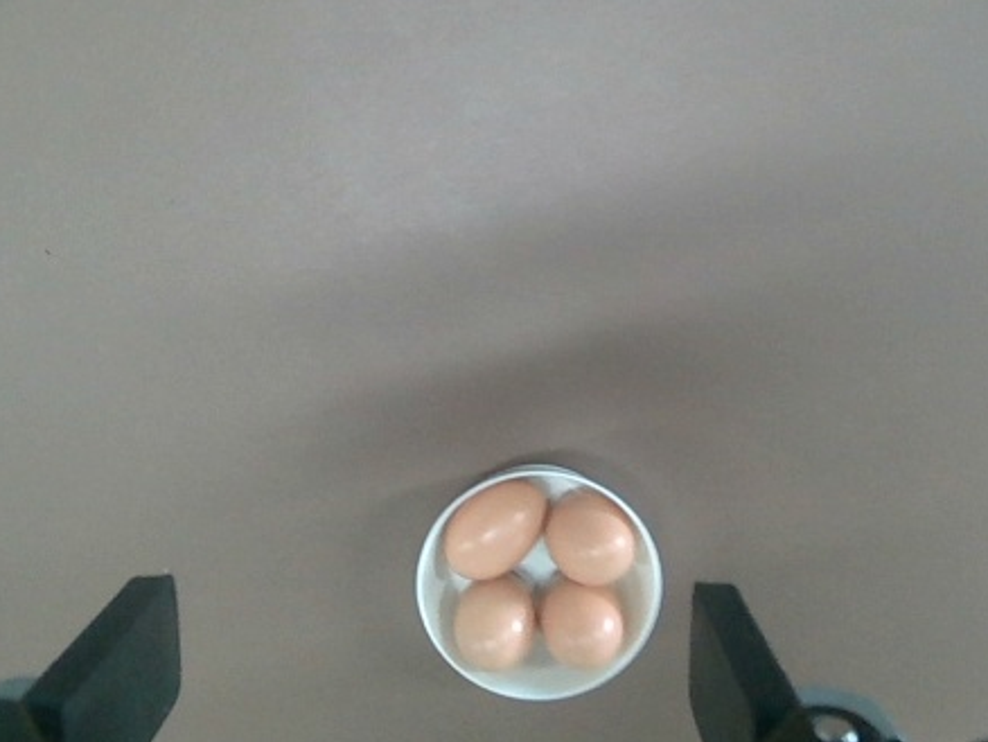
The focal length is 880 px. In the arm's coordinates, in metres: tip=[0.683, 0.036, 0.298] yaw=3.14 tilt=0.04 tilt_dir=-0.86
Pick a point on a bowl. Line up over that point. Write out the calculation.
Bowl: pixel (542, 677)
Where the gripper would land: (491, 351)
Offset right in the image ≈ 0.024 m
Offset up in the image ≈ -0.161 m
Image right, in the arm's axes = (cos(yaw), sin(yaw)) = (cos(3.14), sin(3.14)) = (-1.000, 0.002)
Image up, in the arm's axes = (-sin(yaw), cos(yaw)) = (-0.002, -1.000)
Move = offset right * image right + offset up * image up = 0.024 * (-1.000, 0.002) + (-0.161) * (-0.002, -1.000) = (-0.024, 0.161) m
Target = tip + move = (0.683, 0.036) + (-0.024, 0.161) = (0.659, 0.197) m
Length of the move = sqrt((-0.024)^2 + 0.161^2) = 0.163 m
Lined up to begin with (within 0.02 m)? 0.163 >= 0.02, so no
